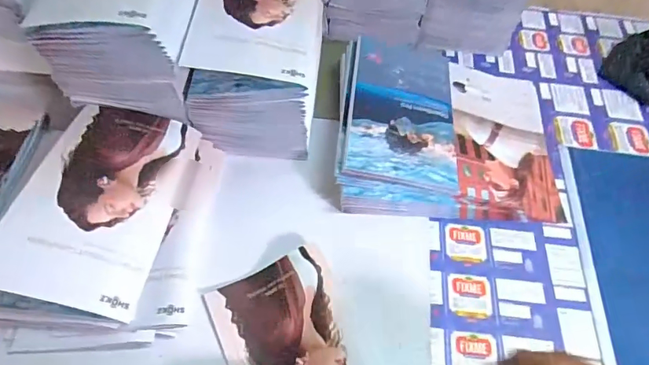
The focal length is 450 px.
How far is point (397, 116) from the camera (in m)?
0.416
